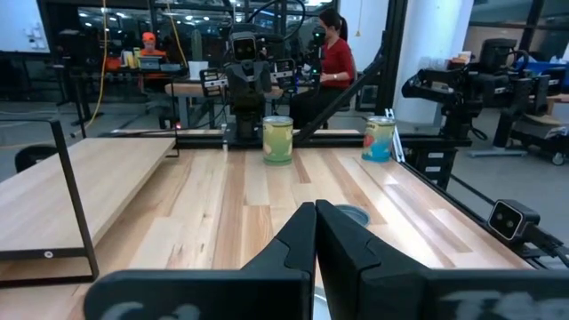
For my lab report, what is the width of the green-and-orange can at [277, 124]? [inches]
2.5
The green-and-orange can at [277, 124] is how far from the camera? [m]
0.620
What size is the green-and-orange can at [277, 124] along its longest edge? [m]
0.107
